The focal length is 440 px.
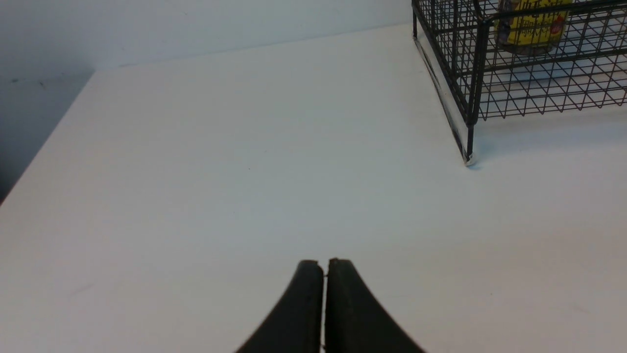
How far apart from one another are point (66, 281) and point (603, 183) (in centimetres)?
39.2

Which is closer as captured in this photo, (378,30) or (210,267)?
(210,267)

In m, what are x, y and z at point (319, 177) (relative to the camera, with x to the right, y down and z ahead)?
(0.004, -0.004, 0.365)

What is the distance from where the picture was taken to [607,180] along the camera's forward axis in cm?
32.1

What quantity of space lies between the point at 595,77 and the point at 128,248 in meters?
0.434

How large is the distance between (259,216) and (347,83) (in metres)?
0.202

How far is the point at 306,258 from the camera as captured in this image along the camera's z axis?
0.305m

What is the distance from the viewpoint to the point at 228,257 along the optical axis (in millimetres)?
315

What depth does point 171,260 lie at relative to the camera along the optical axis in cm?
32.0

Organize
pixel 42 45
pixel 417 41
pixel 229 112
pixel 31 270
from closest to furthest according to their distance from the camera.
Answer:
pixel 31 270
pixel 229 112
pixel 417 41
pixel 42 45

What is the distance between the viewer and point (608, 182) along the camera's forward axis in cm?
32.0

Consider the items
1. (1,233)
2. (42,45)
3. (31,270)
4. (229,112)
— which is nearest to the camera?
(31,270)

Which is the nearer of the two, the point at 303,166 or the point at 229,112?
the point at 303,166

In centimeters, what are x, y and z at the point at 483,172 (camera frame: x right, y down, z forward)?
(13.0, -0.8, 34.4)

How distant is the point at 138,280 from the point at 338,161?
0.180m

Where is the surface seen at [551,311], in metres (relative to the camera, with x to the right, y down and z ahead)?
(0.134, 0.074, 0.253)

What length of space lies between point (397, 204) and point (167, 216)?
0.181 metres

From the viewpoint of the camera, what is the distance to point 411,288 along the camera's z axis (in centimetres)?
27.7

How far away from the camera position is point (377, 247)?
0.303 metres

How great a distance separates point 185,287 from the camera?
11.84 inches

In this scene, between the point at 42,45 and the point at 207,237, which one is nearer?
the point at 207,237

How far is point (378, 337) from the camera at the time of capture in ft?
0.255

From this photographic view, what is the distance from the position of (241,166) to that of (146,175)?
8.8 cm
